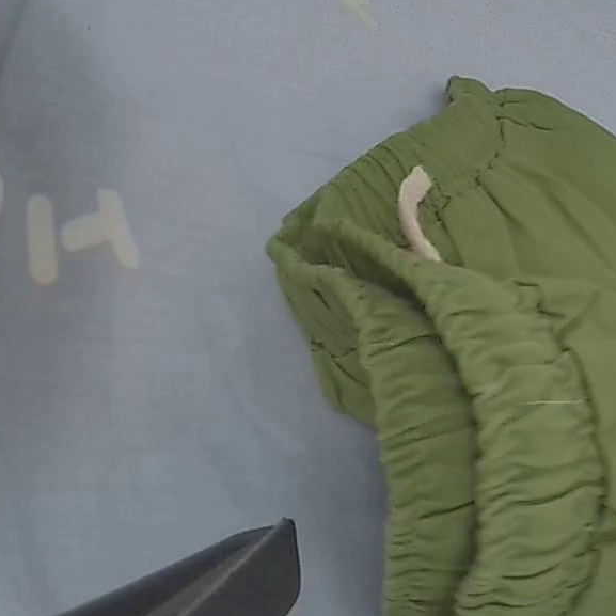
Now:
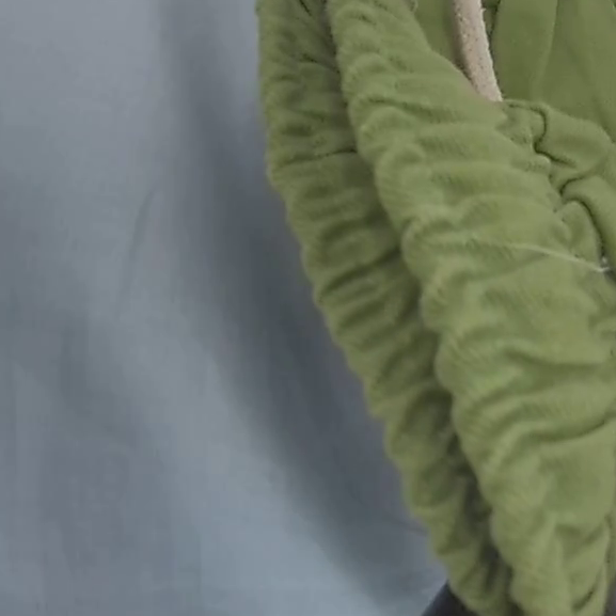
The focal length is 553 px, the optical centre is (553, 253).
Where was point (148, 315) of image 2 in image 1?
out of view
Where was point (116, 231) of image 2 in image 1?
out of view
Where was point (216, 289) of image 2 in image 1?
out of view
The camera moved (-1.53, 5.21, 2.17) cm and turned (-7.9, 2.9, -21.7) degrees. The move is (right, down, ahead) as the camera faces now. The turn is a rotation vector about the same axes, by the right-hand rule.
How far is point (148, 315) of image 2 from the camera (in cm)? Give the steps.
In image 1: out of view, so can't triangulate
Estimated depth ≈ 8.9 cm
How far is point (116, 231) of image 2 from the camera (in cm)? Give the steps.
In image 1: out of view, so can't triangulate
Estimated depth ≈ 8.6 cm
